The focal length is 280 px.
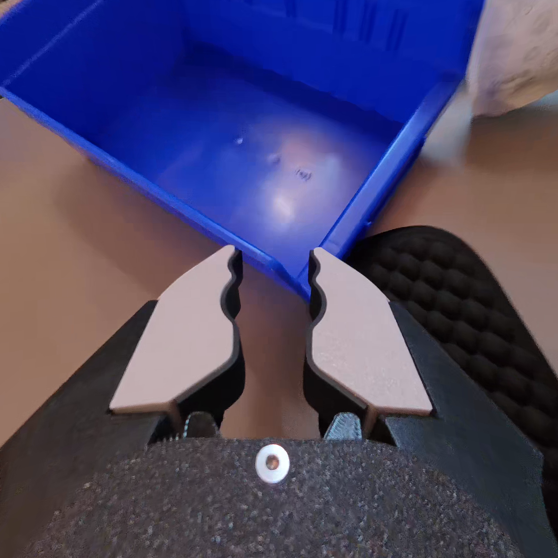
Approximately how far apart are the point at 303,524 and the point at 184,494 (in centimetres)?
1.9

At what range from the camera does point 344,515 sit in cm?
4.4

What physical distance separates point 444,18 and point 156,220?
25.9 centimetres

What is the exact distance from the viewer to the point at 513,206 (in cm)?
21.8

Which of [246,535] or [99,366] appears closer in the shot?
[246,535]

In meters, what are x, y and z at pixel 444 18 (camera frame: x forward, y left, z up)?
(0.179, -0.108, 0.171)

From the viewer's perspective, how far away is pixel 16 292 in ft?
0.803

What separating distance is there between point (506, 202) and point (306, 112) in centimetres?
18.9

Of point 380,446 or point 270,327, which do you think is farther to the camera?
point 270,327

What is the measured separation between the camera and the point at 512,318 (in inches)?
7.04

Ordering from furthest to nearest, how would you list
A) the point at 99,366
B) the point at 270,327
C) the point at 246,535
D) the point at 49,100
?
1. the point at 49,100
2. the point at 270,327
3. the point at 99,366
4. the point at 246,535

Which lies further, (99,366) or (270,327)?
(270,327)

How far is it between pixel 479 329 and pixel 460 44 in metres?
0.191

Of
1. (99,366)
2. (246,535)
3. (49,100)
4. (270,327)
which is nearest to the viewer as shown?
(246,535)

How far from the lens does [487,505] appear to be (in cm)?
4.9

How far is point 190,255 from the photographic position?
237mm

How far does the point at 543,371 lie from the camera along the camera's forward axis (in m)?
0.168

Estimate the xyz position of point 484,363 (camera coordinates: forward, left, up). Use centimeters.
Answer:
(17.3, -12.5, -5.1)

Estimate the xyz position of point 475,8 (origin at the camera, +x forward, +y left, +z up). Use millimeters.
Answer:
(168, -120, 167)

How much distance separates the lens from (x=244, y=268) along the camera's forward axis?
0.229 metres

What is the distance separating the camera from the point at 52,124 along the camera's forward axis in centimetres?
16.2

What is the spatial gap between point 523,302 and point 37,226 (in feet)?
1.351

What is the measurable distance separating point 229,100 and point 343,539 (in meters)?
0.332
